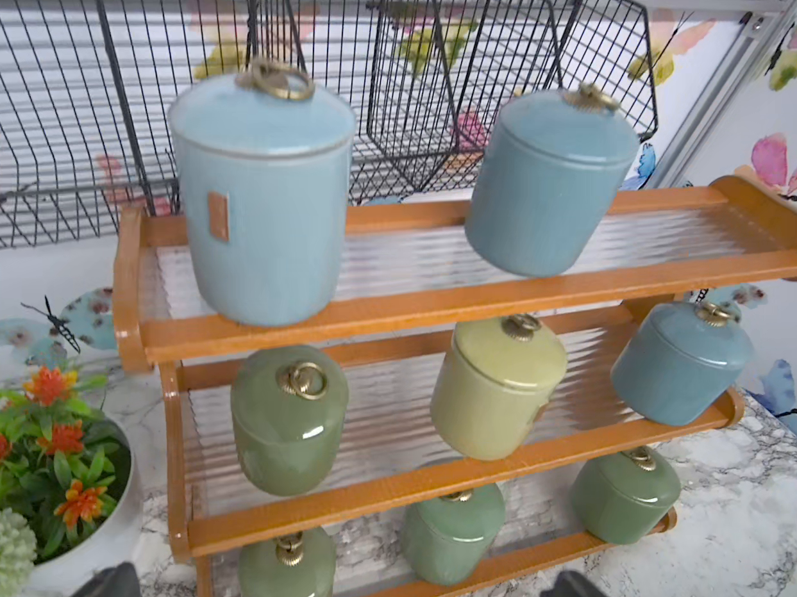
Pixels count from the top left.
**Would shifting the cream-yellow canister near (506, 362) to the left, in the camera's view, reduce its clearance from the sage green canister near (626, 485)?**
no

**As the camera sees it, on which side, right or left, is the blue jar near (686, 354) free to be touched without a sideways swipe also catching the cream-yellow canister near (506, 362)?**
right

**Would the pale blue canister near (263, 132) lead if the pale blue canister near (263, 132) and the cream-yellow canister near (506, 362) got reeled in toward the camera together?**
yes

**Suppose the camera were aimed squarely at the pale blue canister near (263, 132). Which way, left or right, should it pan to center the sage green canister near (626, 485)?**
right

**Loading items starting from the right side of the image, is the blue jar loaded after or before the pale blue canister near (263, 132)?**
before

